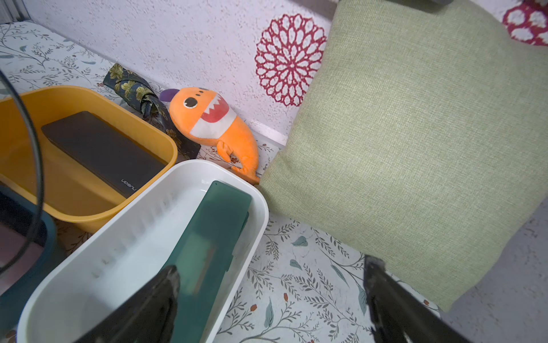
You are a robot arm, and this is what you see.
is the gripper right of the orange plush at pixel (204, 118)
yes
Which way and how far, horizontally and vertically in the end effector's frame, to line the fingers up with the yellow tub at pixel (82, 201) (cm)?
left by 27.8 centimeters, then down by 7.8 centimeters
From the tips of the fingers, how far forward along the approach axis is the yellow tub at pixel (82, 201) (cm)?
approx. 16.5 centimeters
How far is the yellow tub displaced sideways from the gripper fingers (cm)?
left by 27.8 centimeters
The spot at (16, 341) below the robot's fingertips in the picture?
yes
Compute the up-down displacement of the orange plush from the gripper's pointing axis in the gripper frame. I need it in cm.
up by 0.5 centimeters
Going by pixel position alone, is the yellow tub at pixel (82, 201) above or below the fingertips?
above
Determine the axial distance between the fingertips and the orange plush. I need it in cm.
approx. 29.5 centimeters
